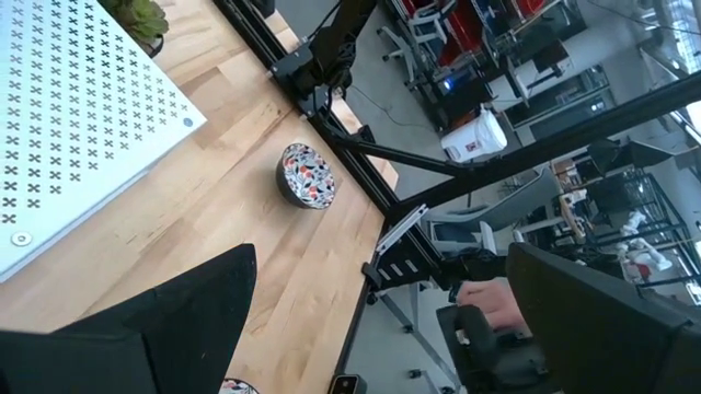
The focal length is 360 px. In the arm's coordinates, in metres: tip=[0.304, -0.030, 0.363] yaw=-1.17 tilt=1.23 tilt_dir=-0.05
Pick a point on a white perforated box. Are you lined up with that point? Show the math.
White perforated box: pixel (99, 114)
Where the gripper would land if lowered straight down: below the picture
Gap right in the picture ≈ -0.073 m
Gap up in the picture ≈ 0.183 m
Picture right, in the arm's axes = (cos(yaw), sin(yaw)) = (cos(-1.17), sin(-1.17)) = (0.390, -0.921)
Picture up, in the arm's axes = (-sin(yaw), cos(yaw)) = (0.921, 0.390)
Move = gap right × picture right + gap up × picture up = -0.073 × (0.390, -0.921) + 0.183 × (0.921, 0.390) = (0.140, 0.139) m
New position = tip + move = (0.304, -0.030) + (0.140, 0.139) = (0.444, 0.109) m
Length of the move = √(0.140² + 0.139²) = 0.197 m
Lined up (within 0.02 m)? 0.197 ≥ 0.02, so no
